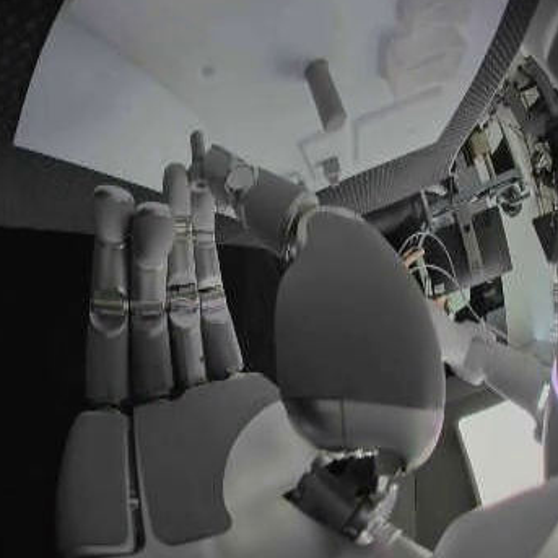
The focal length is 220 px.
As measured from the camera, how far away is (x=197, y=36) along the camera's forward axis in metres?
0.076

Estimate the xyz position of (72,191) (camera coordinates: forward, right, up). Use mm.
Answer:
(151, -214, 69)

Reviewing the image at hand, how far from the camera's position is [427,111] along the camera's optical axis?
0.205m

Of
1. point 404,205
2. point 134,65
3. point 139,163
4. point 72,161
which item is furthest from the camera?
point 404,205

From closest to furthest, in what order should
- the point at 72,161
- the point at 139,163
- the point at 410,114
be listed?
1. the point at 72,161
2. the point at 139,163
3. the point at 410,114

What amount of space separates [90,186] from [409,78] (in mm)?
331

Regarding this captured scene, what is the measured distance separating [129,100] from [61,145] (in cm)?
6.9

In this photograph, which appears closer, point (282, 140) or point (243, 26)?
point (243, 26)

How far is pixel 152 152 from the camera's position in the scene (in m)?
0.155

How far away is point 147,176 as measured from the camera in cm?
18.2

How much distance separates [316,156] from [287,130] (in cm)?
7.7

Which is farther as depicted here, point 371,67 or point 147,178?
point 147,178

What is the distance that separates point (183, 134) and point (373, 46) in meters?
0.162

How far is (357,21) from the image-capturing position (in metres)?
0.096

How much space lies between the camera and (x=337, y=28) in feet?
0.322

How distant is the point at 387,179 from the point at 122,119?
48.9 cm

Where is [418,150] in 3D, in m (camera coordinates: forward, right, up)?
(0.326, 0.260, 0.175)

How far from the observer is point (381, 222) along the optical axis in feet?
4.538

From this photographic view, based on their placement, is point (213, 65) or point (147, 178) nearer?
point (213, 65)

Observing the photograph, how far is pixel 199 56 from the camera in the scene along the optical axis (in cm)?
8.7

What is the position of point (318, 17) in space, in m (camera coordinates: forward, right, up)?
(0.087, 0.028, 0.118)

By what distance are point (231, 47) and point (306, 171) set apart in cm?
20.9

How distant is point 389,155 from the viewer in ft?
1.009
